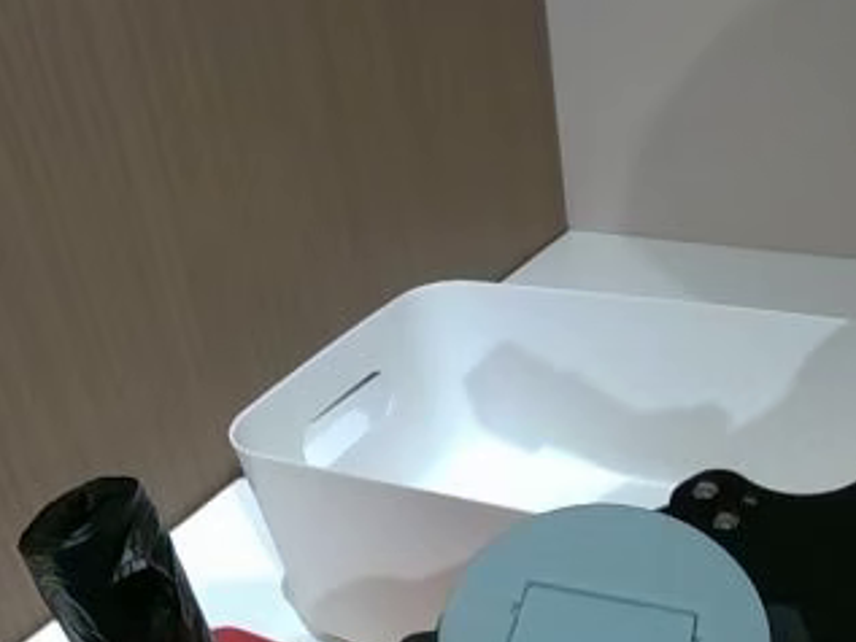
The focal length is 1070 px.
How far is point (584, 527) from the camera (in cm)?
17.1
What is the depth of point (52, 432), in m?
0.554
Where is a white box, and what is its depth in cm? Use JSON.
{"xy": [479, 408], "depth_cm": 65.8}
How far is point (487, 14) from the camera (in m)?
0.837
